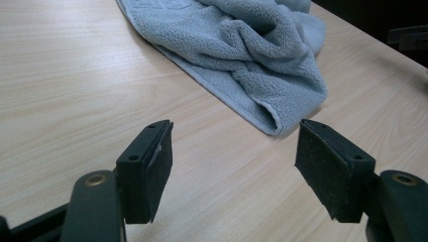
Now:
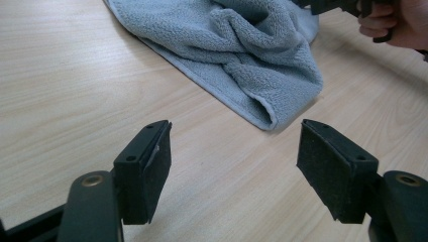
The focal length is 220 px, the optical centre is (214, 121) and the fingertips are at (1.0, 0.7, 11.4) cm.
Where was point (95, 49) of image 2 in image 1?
[112, 54]
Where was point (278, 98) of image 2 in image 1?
[283, 105]
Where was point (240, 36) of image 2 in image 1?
[249, 46]
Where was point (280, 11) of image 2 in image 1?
[287, 23]
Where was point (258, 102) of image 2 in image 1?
[265, 108]
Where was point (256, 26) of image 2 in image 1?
[264, 37]
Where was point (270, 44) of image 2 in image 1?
[276, 54]
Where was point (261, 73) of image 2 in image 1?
[267, 80]
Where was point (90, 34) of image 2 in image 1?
[108, 40]
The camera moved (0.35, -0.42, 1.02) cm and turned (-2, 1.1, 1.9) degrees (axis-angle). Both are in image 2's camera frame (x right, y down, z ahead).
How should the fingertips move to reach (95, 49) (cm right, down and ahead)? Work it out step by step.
In image 1: (112, 54)
Lens distortion: small
Corrected for the turn = (112, 54) rotated by (2, -1.1, -1.9) degrees = (103, 48)
Disparity in x = 103 - 95 = 8 px, too small to triangulate
Depth: about 20.9 cm
Right of the camera = (x - centre x) * depth / focal length = (95 - 214) * 20.9 / 220 = -11.3 cm
Down from the camera = (y - centre y) * depth / focal length = (49 - 121) * 20.9 / 220 = -6.8 cm
Offset = (right, down, depth) - fingertips = (-11.3, -6.8, 20.9) - (1.0, 0.7, 11.4) = (-12.3, -7.5, 9.5) cm
Would the fingertips close on that exact spot? no
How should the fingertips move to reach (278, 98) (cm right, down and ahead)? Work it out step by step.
In image 1: (283, 105)
Lens distortion: small
Corrected for the turn = (283, 105) rotated by (2, -1.1, -1.9) degrees = (278, 95)
Disparity in y = 95 - 98 = -3 px, too small to triangulate
Depth: about 21.0 cm
Right of the camera = (x - centre x) * depth / focal length = (278 - 214) * 21.0 / 220 = 6.1 cm
Down from the camera = (y - centre y) * depth / focal length = (98 - 121) * 21.0 / 220 = -2.2 cm
Offset = (right, down, depth) - fingertips = (6.1, -2.2, 21.0) - (1.0, 0.7, 11.4) = (5.1, -2.9, 9.6) cm
Would the fingertips close on that exact spot? no
